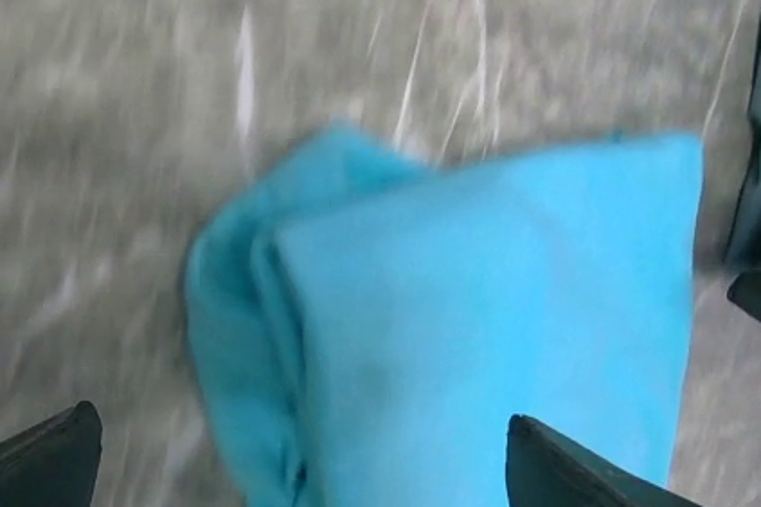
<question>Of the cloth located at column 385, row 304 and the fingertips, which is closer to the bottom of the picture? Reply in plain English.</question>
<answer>The fingertips are nearer the bottom of the picture than the cloth located at column 385, row 304.</answer>
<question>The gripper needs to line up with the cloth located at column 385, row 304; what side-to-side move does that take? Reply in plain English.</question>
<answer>To line the gripper up with the cloth located at column 385, row 304, it needs to move 2.1 cm right.</answer>
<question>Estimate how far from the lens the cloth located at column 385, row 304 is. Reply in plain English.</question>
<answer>In camera coordinates, the cloth located at column 385, row 304 has a depth of 19.6 cm.</answer>
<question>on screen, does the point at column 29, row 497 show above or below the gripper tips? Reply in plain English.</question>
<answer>The point at column 29, row 497 appears below the gripper tips in the 2D image.</answer>
